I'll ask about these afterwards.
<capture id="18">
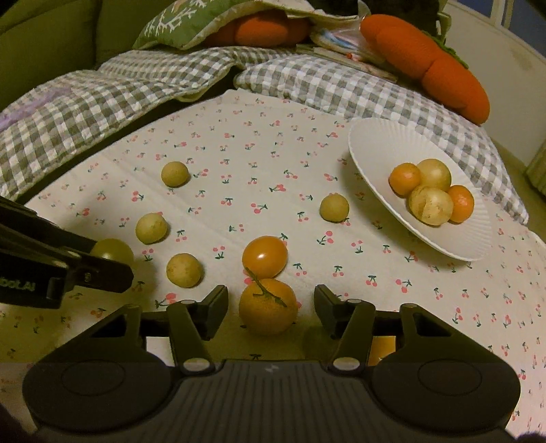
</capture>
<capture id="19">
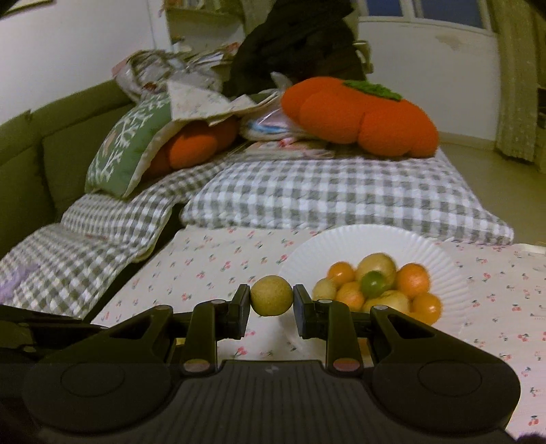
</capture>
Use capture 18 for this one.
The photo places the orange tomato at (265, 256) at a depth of 7.1 inches.
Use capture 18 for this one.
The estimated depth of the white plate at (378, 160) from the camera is 10.7 inches.
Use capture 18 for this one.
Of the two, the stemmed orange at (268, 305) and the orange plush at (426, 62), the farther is the orange plush.
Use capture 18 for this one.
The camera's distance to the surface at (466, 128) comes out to 13.0 inches.
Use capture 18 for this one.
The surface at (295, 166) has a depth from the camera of 11.7 inches.
